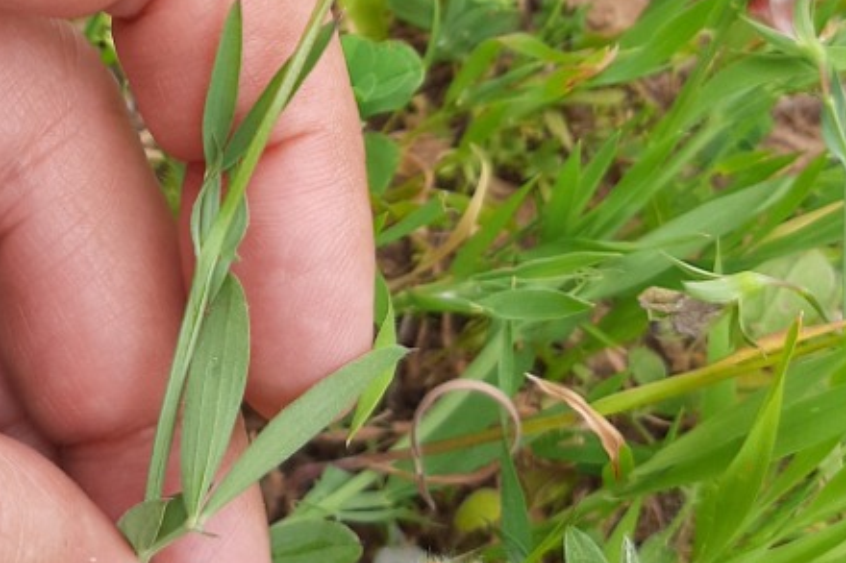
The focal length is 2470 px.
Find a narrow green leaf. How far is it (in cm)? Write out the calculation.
Position in the image: (214, 391)
Endpoints: (193, 521), (235, 277)
Size in pixels = √((235 - 193)² + (521 - 277)²) = 248 px
Real size ≈ 2.4 cm
Depth = focal length · real size / size in pixels = 2470 · 2.4 / 248 = 23.9 cm
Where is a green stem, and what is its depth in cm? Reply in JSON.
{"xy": [298, 64], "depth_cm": 23.2}
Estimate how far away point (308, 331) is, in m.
0.272
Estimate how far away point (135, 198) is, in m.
0.289
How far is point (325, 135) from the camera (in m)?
0.272
